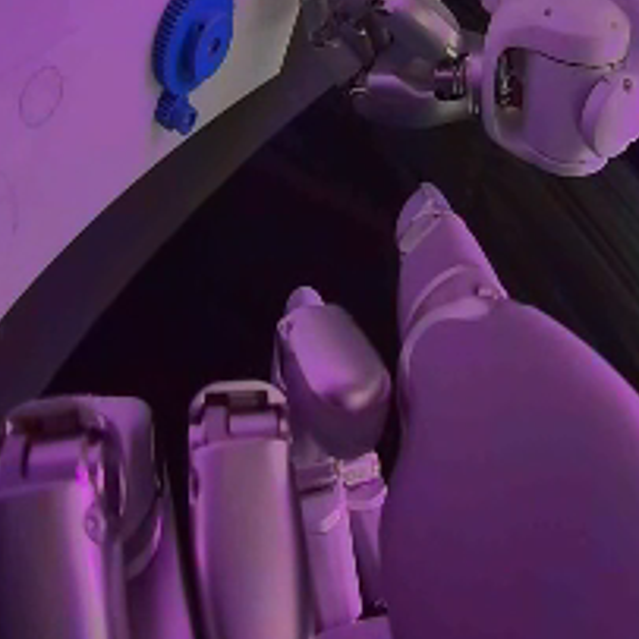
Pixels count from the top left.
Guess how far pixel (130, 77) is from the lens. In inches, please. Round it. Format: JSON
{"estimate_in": 8}
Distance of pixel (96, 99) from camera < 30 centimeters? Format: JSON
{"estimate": true}
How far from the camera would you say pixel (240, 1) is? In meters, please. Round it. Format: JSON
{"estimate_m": 0.26}
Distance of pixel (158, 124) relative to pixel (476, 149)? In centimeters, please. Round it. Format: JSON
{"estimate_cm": 115}
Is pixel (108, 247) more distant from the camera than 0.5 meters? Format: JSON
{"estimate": false}
